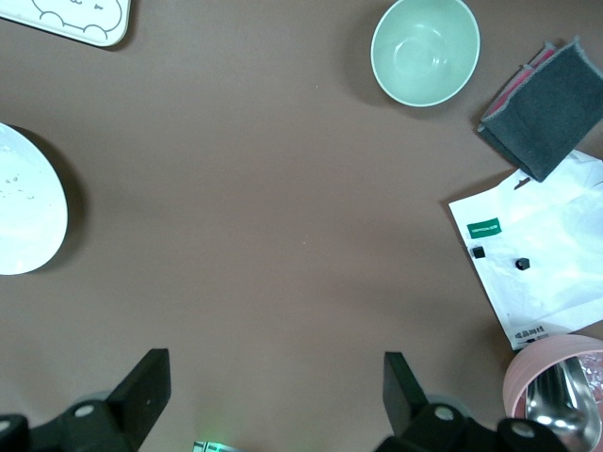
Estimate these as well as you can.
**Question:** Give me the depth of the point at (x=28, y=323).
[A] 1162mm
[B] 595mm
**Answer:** B

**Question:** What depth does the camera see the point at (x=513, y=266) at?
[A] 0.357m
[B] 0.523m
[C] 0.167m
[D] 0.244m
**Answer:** B

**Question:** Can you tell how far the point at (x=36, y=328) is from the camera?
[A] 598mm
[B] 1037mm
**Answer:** A

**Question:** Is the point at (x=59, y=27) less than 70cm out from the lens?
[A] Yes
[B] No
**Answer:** A

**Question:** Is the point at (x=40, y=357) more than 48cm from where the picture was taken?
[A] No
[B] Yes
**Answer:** B

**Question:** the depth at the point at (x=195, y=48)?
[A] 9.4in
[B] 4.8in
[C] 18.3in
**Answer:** C

